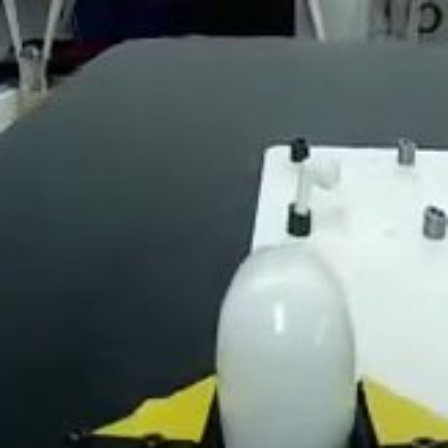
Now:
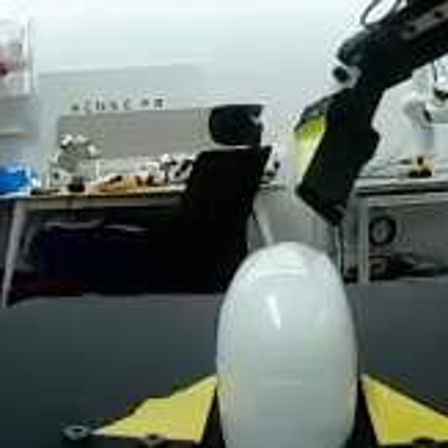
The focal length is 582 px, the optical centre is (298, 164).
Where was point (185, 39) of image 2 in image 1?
out of view
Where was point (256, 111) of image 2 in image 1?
out of view
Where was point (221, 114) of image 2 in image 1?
out of view
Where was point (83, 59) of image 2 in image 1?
out of view
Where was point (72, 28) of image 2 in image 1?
out of view
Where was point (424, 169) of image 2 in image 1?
out of view
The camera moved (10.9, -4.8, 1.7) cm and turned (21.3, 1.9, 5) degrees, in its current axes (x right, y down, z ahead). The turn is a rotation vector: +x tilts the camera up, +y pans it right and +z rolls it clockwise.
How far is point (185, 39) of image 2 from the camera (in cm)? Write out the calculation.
Match in image 1: out of view, so can't triangulate
Depth by eye ≈ 307.4 cm
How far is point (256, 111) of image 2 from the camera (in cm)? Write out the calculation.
Match in image 1: out of view, so can't triangulate
Depth by eye ≈ 214.8 cm
